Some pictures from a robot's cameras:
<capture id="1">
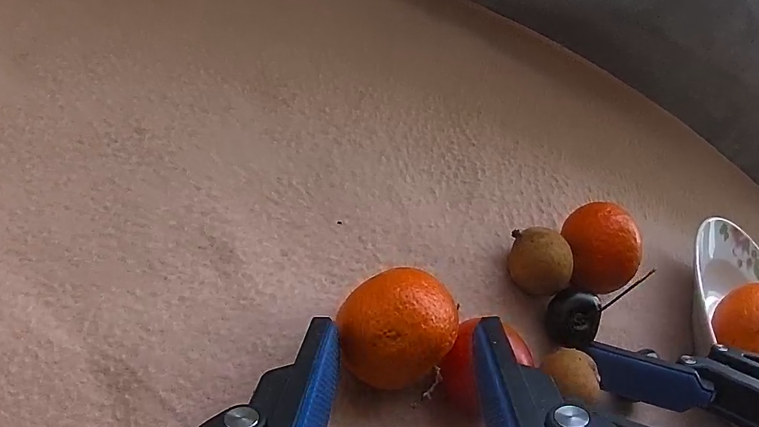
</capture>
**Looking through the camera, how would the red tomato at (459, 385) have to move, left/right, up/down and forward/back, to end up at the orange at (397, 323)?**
1.8 centimeters left, 2.3 centimeters up, 1.4 centimeters back.

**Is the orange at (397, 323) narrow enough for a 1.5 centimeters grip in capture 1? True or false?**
False.

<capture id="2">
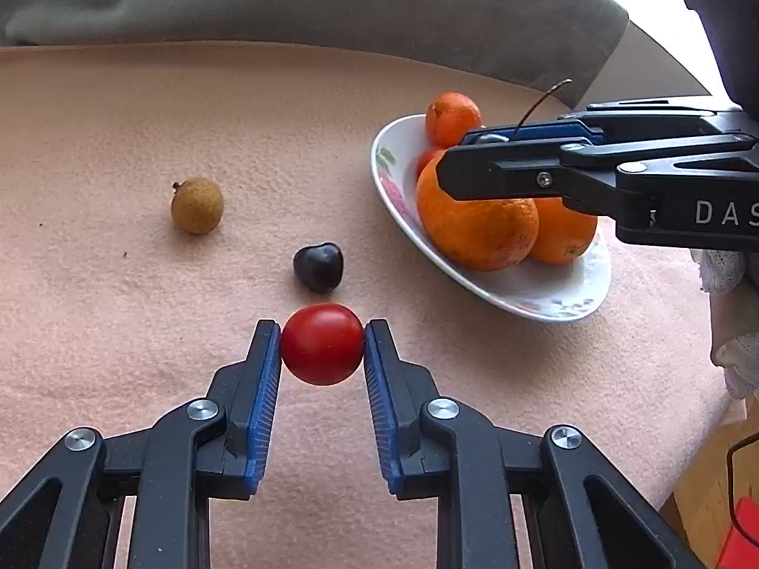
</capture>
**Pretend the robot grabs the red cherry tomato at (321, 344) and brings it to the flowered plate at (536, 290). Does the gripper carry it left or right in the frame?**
Right.

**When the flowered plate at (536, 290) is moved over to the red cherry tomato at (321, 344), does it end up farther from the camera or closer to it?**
Closer.

